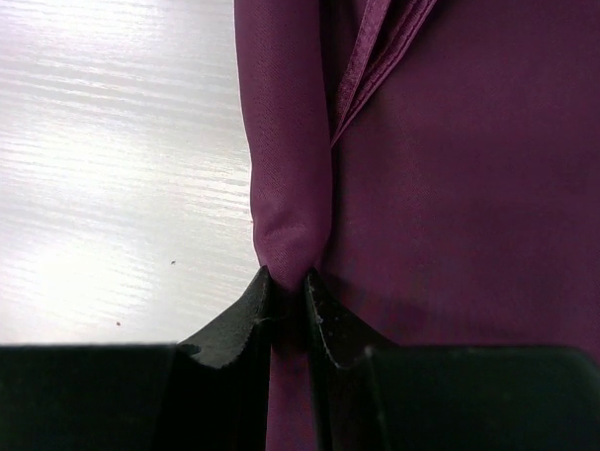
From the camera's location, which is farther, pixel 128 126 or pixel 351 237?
pixel 128 126

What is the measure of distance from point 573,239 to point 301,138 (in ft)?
0.30

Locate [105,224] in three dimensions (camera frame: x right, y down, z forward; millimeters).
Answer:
(-95, -1, 185)

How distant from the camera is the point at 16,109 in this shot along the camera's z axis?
0.19 m

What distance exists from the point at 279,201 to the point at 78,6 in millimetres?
129

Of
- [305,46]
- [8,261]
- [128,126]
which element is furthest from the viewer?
[8,261]

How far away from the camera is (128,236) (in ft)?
0.60

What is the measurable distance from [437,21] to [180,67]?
0.322 ft

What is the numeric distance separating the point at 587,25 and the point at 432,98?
0.04 m

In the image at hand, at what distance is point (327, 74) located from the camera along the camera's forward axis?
134 mm

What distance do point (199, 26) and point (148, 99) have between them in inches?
1.47

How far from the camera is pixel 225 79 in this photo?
0.15 metres

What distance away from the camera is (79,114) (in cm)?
17.6

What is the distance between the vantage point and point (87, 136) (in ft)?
0.58

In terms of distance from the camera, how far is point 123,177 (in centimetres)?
17.6

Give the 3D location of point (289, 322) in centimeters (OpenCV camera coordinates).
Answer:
(-0.4, 3.5, 14.0)

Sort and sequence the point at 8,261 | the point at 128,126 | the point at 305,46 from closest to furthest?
the point at 305,46 → the point at 128,126 → the point at 8,261

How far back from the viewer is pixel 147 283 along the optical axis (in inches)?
7.26

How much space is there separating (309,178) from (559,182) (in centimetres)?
7.8

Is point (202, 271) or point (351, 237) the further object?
point (202, 271)

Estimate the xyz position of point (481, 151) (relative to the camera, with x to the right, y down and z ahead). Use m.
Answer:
(0.059, -0.024, 0.125)

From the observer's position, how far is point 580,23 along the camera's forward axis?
0.365 feet

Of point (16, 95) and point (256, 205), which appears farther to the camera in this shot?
point (16, 95)
